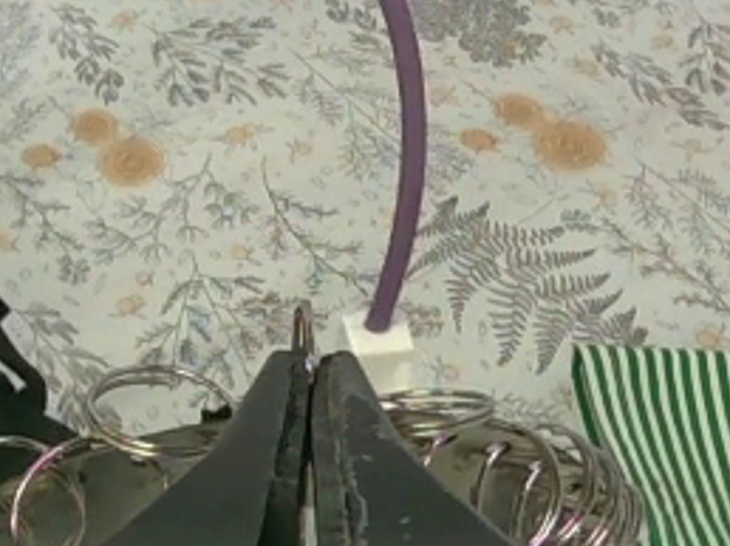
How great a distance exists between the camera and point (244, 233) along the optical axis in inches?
24.52

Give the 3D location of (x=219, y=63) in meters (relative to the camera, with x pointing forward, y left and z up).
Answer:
(0.713, 0.095, 0.136)

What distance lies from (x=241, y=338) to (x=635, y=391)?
0.656ft

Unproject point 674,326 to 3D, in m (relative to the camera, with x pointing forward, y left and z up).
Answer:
(0.596, -0.164, -0.028)

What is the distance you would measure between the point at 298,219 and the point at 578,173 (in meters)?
0.172

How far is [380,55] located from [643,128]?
174mm

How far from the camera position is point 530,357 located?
1.900ft

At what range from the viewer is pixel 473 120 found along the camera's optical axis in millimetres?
691

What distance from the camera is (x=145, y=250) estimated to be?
61.0cm

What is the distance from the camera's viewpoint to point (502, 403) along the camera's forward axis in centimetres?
56.0

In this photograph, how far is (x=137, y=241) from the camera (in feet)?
2.015

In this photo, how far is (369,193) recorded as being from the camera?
0.646 meters

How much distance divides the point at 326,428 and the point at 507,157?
571mm

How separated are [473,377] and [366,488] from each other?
477mm

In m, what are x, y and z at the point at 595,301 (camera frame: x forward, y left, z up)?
(0.605, -0.124, -0.015)

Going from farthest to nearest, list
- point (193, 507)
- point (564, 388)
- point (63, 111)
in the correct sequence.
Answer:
point (63, 111)
point (564, 388)
point (193, 507)

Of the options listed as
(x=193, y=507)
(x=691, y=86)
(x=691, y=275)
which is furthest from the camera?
(x=691, y=86)

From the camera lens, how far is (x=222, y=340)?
0.575 meters

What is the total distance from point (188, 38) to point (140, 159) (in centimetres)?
11.7

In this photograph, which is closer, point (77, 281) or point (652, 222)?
point (77, 281)

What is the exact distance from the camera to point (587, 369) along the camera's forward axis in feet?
1.846

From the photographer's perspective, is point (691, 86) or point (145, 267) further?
point (691, 86)
